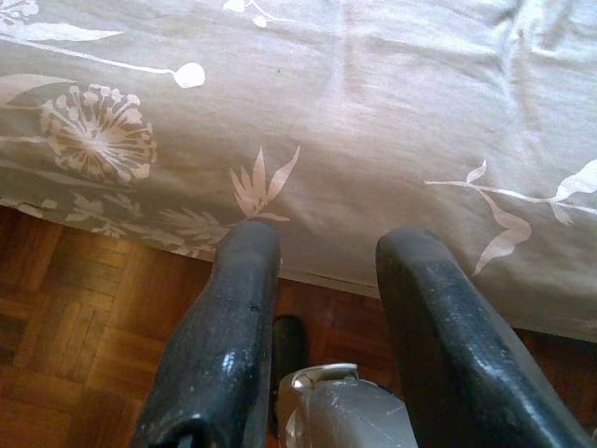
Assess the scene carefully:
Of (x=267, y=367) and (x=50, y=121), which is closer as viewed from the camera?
(x=267, y=367)

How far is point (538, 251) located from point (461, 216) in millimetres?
66

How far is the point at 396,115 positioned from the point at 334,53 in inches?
2.51

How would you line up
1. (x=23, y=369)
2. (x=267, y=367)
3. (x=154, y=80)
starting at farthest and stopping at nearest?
(x=23, y=369) > (x=154, y=80) > (x=267, y=367)

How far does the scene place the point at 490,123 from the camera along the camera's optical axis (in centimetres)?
26.4

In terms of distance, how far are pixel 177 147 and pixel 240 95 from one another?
5.8 cm

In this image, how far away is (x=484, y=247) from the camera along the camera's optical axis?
275 mm

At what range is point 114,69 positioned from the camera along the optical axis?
0.26m

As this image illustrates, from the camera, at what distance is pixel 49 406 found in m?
0.63

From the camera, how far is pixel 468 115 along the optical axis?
0.865 feet

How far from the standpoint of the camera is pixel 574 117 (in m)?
0.27

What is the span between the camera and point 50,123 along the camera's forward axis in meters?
0.27

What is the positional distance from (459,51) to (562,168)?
11.2 centimetres

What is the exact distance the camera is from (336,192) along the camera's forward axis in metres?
0.27

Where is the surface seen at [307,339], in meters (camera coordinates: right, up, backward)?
(0.016, -0.201, -0.654)

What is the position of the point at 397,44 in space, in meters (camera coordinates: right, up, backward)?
(0.073, 0.133, -0.270)

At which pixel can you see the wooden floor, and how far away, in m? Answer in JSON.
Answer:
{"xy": [65, 318], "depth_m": 0.654}
